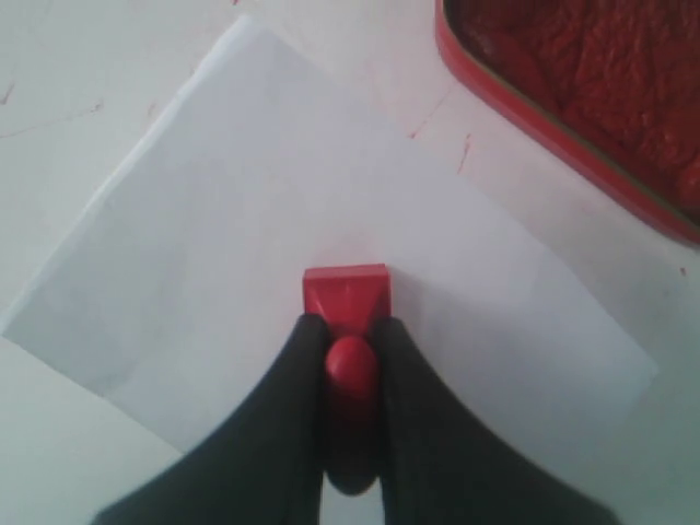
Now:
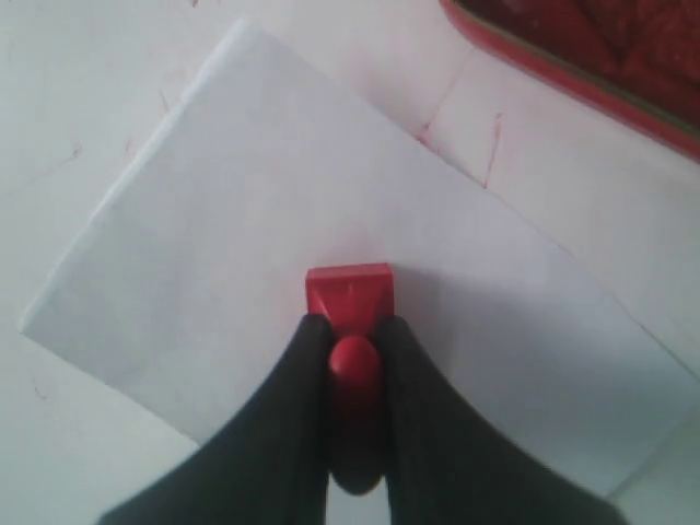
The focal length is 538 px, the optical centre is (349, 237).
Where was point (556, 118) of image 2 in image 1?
[509, 145]
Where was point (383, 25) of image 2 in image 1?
[390, 53]
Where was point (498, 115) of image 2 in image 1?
[468, 136]
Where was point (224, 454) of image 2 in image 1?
on the gripper
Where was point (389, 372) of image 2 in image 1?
on the gripper
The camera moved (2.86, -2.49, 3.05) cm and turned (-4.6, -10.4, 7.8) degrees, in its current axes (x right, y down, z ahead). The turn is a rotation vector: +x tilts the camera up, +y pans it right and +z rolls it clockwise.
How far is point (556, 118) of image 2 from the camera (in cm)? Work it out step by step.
In image 1: (509, 145)
Lens distortion: small
With the camera's turn undone = (509, 145) rotated by (4.6, 10.4, -7.8) degrees = (608, 61)
Shift in y = 61 - 118 = -57 px
Pixels from centre = 61 - 237 = -176 px
Depth = (focal length * move down - pixels from centre * move ahead) / shift = (538 * (-2.49) - (-176) * 3.05) / (-57) = (-1339.62 - (-536.8)) / (-57) = -802.82 / (-57) = 14.1 cm
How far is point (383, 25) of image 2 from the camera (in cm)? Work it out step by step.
In image 1: (390, 53)
Lens distortion: small
With the camera's turn undone = (390, 53) rotated by (4.6, 10.4, -7.8) degrees = (463, -14)
Shift in x = 463 - 383 = 80 px
Pixels from centre = 463 - 349 = 114 px
Depth = (focal length * move right - pixels from centre * move ahead) / shift = (538 * 2.86 - 114 * 3.05) / 80 = (1538.68 - 347.7) / 80 = 1190.98 / 80 = 14.9 cm
